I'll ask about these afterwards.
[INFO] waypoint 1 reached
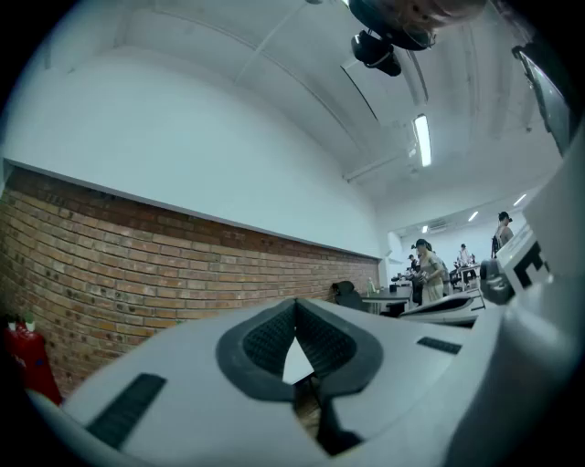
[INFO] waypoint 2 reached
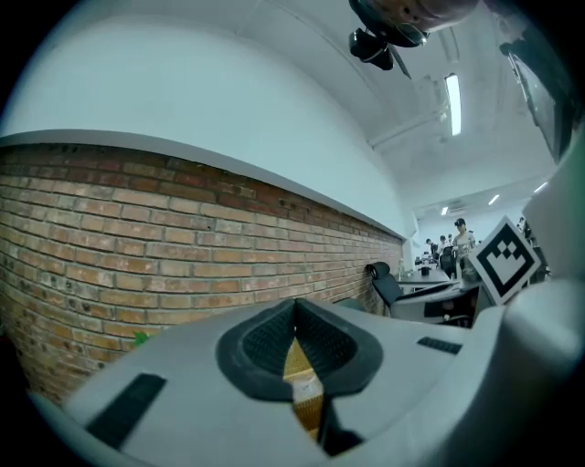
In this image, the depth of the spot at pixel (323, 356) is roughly 7 cm.
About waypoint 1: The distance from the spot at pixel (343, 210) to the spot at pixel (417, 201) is 242 cm.
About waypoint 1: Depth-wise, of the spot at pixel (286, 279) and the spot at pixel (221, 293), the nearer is the spot at pixel (221, 293).
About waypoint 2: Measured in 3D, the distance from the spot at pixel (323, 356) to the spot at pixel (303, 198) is 82 cm.
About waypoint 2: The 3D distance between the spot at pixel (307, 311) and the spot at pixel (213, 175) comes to 62 cm.
